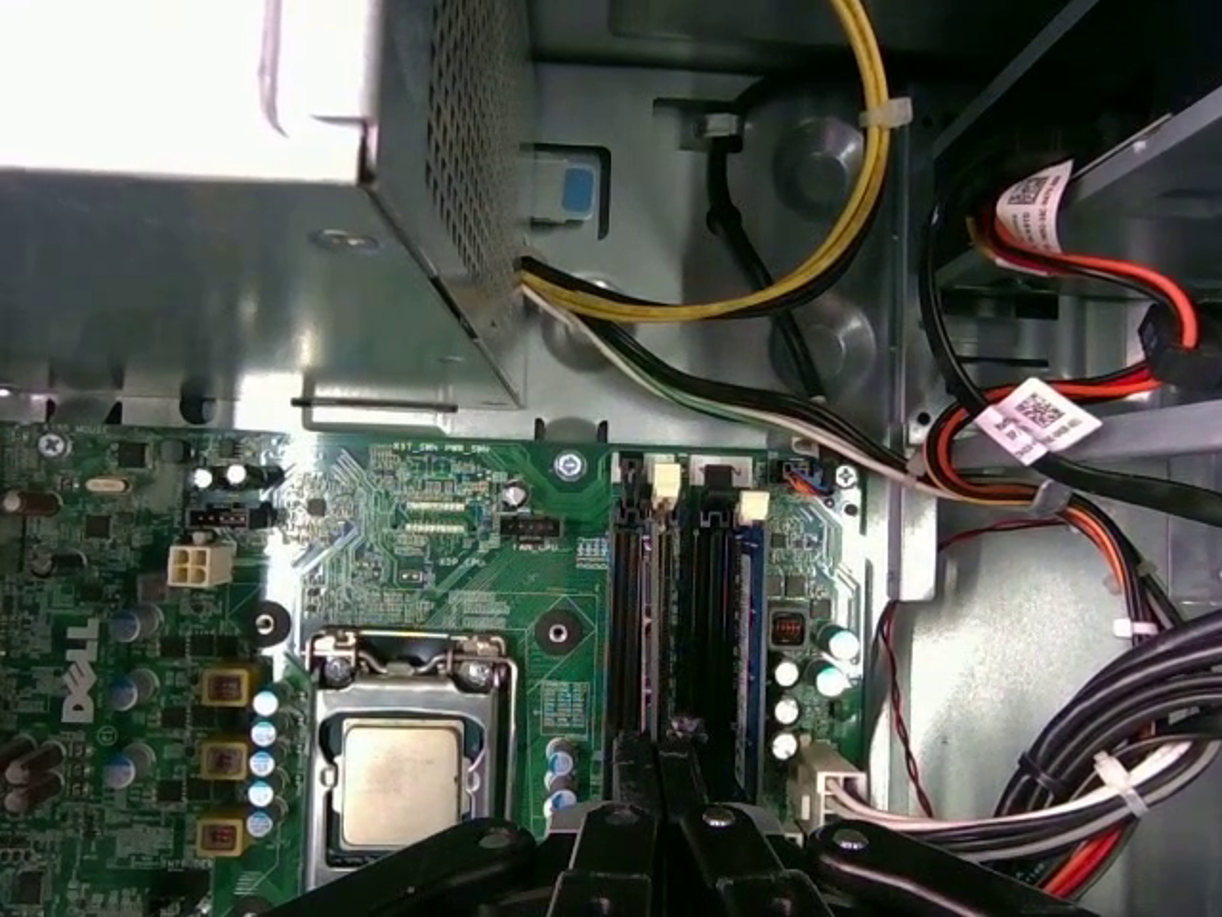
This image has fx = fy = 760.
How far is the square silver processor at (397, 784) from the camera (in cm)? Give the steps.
Actual size ≈ 3.1 cm
Endpoints: (338, 784), (463, 784)
Size in the image = 463 - 338 = 125 px
Distance = focal length * actual size / size in the image = 760 * 3.1 / 125 = 18.8 cm
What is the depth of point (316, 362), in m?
0.141
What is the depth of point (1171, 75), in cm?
12.3
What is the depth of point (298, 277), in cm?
8.3
